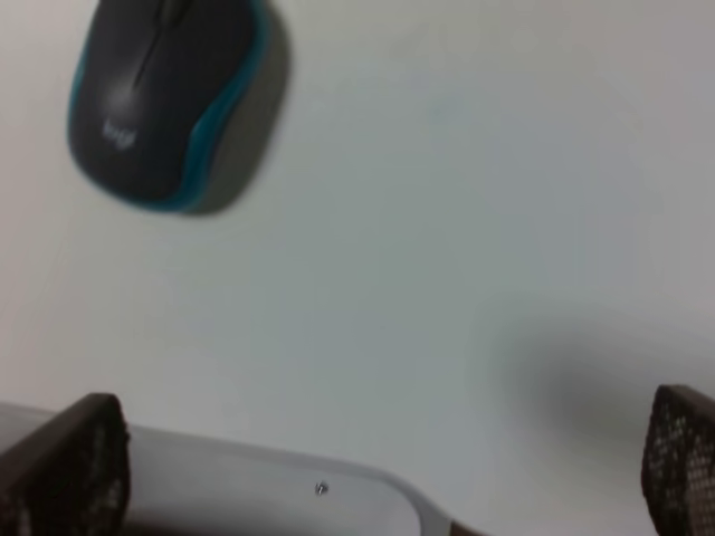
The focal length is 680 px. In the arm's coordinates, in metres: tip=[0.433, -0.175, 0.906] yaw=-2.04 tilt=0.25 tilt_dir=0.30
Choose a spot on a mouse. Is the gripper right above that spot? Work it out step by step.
Mouse: at (168, 67)
Spot straight below the gripper: (420, 259)
Error right in the image ≈ -0.086 m
Error up in the image ≈ 0.070 m
Image right, in the arm's axes = (cos(yaw), sin(yaw)) = (cos(-2.04), sin(-2.04)) = (-0.452, -0.892)
Image up, in the arm's axes = (-sin(yaw), cos(yaw)) = (0.892, -0.452)
Move = error right × image right + error up × image up = -0.086 × (-0.452, -0.892) + 0.070 × (0.892, -0.452) = (0.101, 0.045) m
Target = tip + move = (0.433, -0.175) + (0.101, 0.045) = (0.534, -0.130) m
Length of the move = √(0.101² + 0.045²) = 0.111 m
Lined up (within 0.02 m)? 0.111 ≥ 0.02, so no
